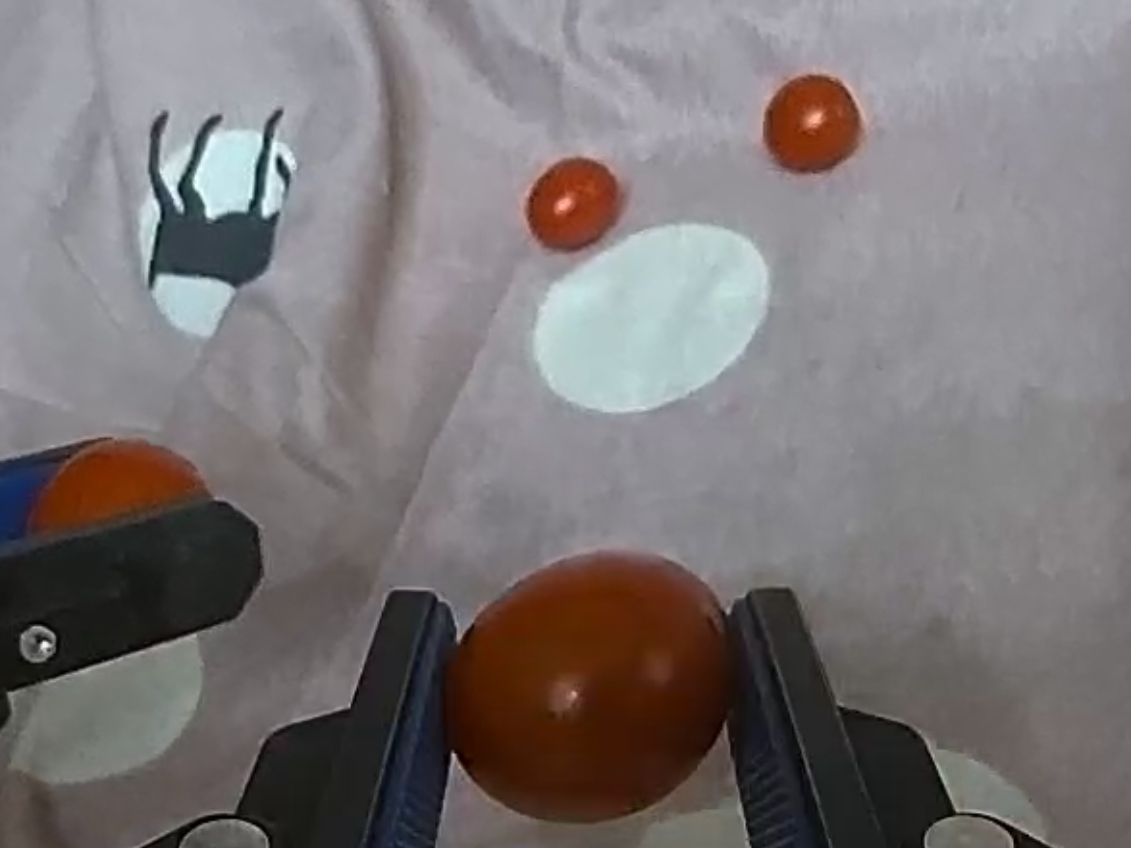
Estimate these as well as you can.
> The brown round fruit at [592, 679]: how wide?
around 2.7 cm
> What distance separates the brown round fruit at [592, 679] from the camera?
around 10.3 cm
